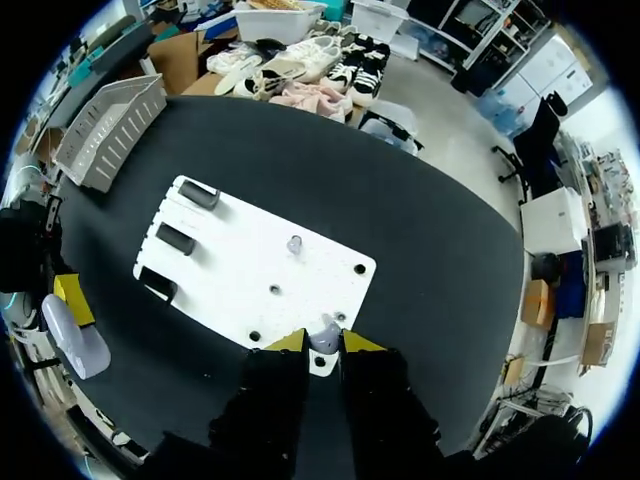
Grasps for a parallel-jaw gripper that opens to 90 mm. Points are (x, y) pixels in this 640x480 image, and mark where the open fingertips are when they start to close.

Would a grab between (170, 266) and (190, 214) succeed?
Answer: Yes

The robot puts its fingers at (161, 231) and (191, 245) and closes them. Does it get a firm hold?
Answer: No

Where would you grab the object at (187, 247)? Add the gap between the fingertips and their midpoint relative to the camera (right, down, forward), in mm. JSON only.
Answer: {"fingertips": [[172, 255], [187, 224]], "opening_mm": 43, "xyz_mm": [-178, -13, 216]}

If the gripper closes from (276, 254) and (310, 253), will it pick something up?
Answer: Yes

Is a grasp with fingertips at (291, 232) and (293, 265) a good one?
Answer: Yes

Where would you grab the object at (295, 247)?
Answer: [[277, 248], [308, 248]]

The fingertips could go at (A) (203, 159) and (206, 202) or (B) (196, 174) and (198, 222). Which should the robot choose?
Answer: B

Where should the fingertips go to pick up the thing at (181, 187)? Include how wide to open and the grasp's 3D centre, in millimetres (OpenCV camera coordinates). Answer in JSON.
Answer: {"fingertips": [[195, 214], [211, 184]], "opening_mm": 43, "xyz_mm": [-153, -65, 228]}

